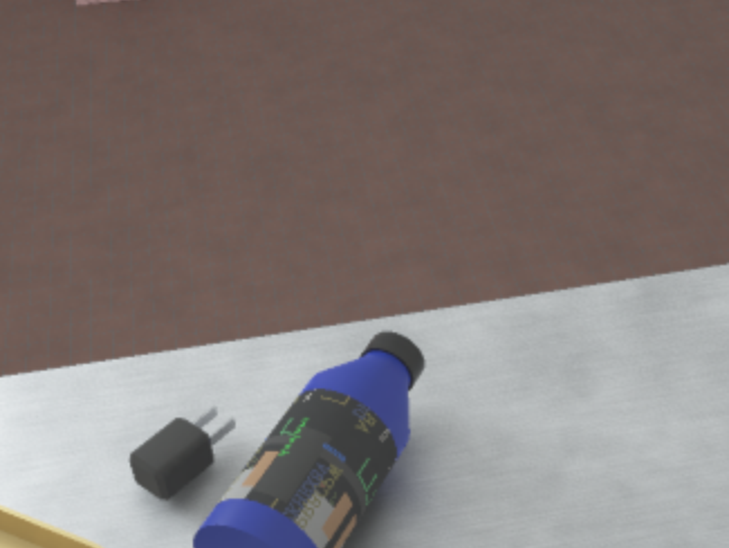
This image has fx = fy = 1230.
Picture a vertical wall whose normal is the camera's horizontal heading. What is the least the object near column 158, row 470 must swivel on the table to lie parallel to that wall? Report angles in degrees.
49
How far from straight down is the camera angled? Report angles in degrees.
50
